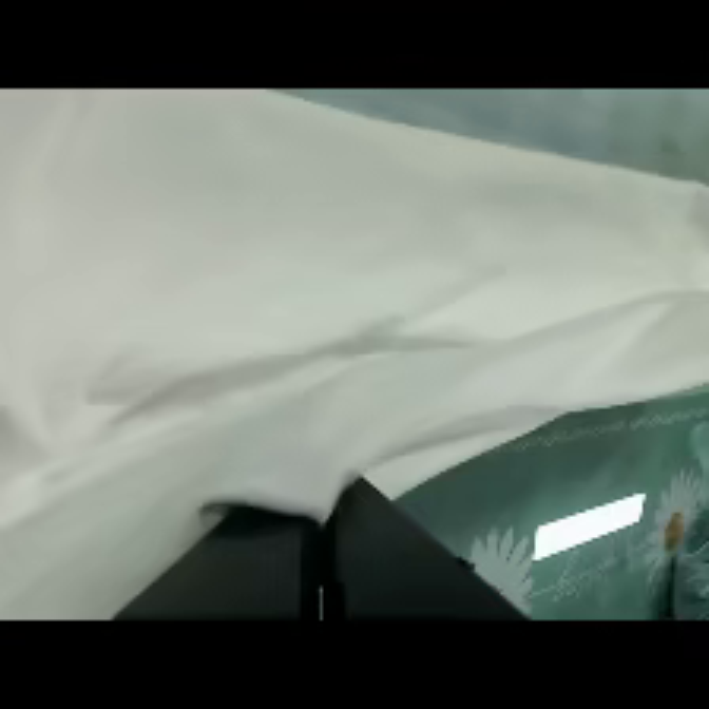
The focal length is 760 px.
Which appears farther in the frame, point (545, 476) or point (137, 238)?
point (545, 476)

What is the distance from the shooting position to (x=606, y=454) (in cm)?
59.6

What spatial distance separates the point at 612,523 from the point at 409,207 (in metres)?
0.369

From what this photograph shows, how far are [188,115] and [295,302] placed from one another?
95mm

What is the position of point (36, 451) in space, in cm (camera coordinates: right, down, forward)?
(-10.3, 3.0, 26.7)

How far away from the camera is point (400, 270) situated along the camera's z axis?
1.296ft

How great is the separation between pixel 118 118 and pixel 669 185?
447mm

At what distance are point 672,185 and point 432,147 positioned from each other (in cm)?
27.4

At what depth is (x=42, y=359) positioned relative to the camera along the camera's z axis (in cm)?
27.0

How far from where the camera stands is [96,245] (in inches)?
11.07

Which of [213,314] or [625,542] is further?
[625,542]

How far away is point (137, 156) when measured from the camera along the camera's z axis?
11.24 inches

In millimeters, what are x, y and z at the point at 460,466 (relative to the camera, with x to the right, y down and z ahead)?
(79, 61, 463)

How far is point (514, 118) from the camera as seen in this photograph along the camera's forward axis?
438mm

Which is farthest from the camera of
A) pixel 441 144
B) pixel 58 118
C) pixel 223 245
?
pixel 441 144

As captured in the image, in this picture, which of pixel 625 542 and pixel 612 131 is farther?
pixel 625 542

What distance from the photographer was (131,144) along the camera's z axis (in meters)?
0.283

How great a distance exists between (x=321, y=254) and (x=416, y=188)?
0.072 m

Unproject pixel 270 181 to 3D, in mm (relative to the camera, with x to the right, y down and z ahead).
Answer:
(-26, -81, 331)

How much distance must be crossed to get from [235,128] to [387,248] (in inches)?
4.29

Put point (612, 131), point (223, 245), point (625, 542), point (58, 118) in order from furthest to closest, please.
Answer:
point (625, 542), point (612, 131), point (223, 245), point (58, 118)

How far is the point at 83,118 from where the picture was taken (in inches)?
10.58

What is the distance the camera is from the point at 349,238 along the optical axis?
37.0 centimetres
